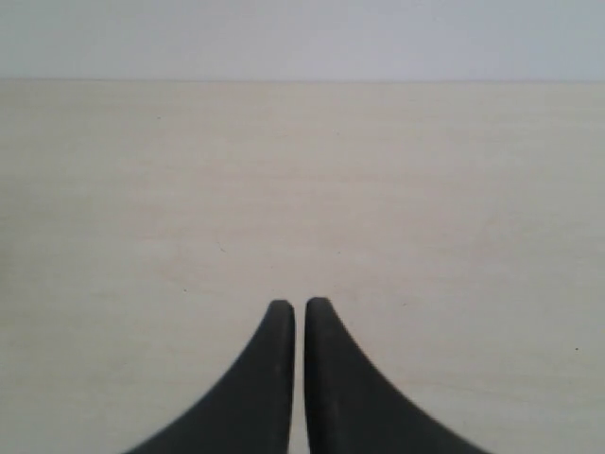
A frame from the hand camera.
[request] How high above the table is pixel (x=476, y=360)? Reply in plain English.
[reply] Relative to the table, the height of pixel (x=476, y=360) is 0.0 centimetres.
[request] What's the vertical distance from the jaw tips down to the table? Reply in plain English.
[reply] To bring its tips level with the table, the hand must descend 16.0 centimetres.
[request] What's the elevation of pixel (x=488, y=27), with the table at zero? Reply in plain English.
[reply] Pixel (x=488, y=27) is 7.1 centimetres above the table.
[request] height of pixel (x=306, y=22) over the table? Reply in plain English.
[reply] Relative to the table, the height of pixel (x=306, y=22) is 8.0 centimetres.
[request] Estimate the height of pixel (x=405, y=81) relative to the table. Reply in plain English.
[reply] Measured up from the table, pixel (x=405, y=81) is at 0.0 centimetres.
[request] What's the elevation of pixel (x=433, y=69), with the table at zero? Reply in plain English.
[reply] Relative to the table, the height of pixel (x=433, y=69) is 1.7 centimetres.
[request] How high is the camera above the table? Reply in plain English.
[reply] The camera is 25.8 centimetres above the table.
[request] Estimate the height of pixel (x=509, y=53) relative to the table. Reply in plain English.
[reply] Relative to the table, the height of pixel (x=509, y=53) is 3.8 centimetres.
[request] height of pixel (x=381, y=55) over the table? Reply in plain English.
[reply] Relative to the table, the height of pixel (x=381, y=55) is 3.7 centimetres.
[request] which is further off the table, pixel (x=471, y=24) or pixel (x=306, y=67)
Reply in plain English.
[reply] The one that's higher is pixel (x=471, y=24).
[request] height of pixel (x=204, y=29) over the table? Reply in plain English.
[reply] Pixel (x=204, y=29) is 7.1 centimetres above the table.
